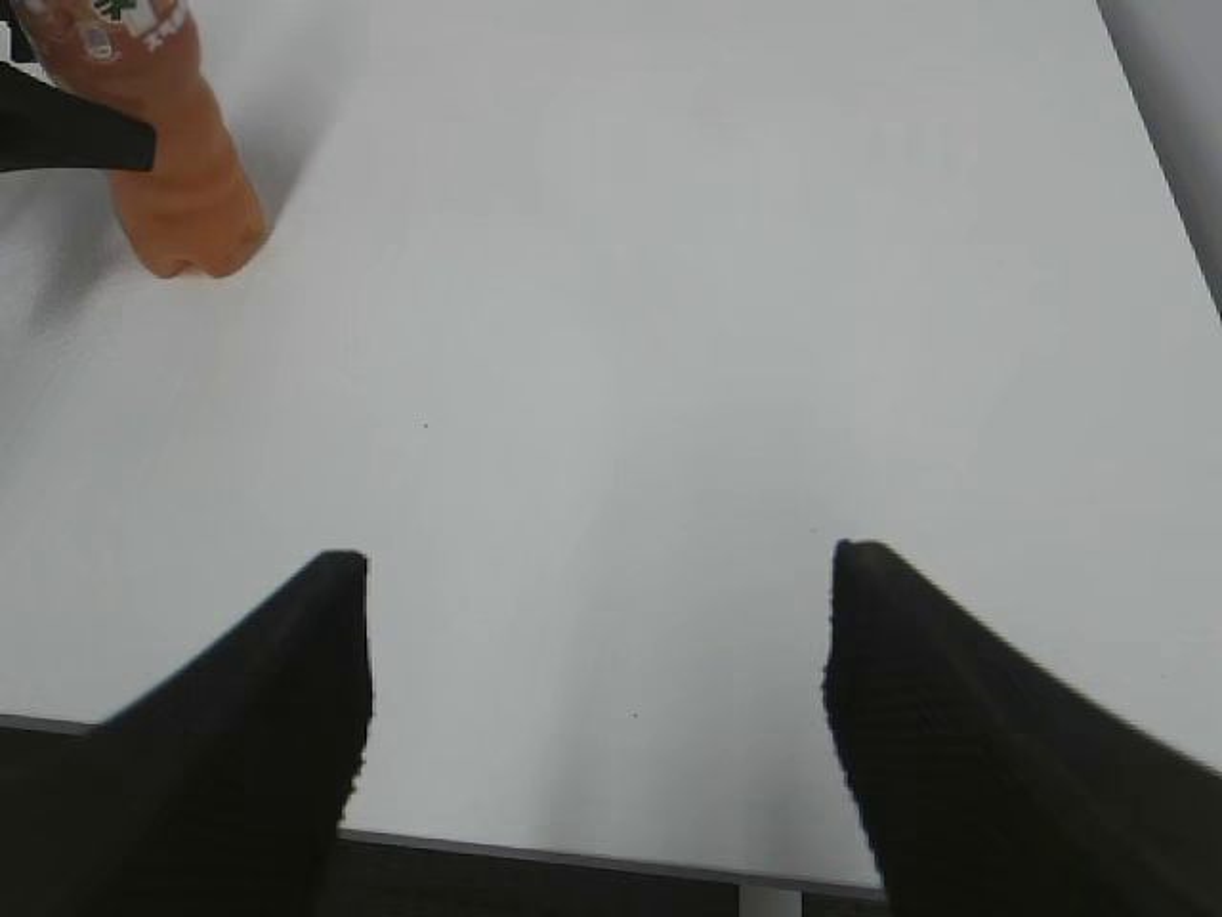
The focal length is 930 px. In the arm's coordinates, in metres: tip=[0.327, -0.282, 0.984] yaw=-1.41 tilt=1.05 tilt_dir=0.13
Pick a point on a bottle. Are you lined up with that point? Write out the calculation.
Bottle: at (125, 56)
Going straight down, the gripper lands at: (557, 915)
Offset right in the image ≈ -0.156 m
Offset up in the image ≈ 0.248 m
Image right, in the arm's axes = (cos(yaw), sin(yaw)) = (cos(-1.41), sin(-1.41)) = (0.160, -0.987)
Image up, in the arm's axes = (-sin(yaw), cos(yaw)) = (0.987, 0.160)
Move = offset right × image right + offset up × image up = -0.156 × (0.160, -0.987) + 0.248 × (0.987, 0.160) = (0.220, 0.194) m
Target = tip + move = (0.327, -0.282) + (0.220, 0.194) = (0.547, -0.088) m
Length of the move = √(0.220² + 0.194²) = 0.293 m
Lined up (within 0.02 m)? 0.293 ≥ 0.02, so no
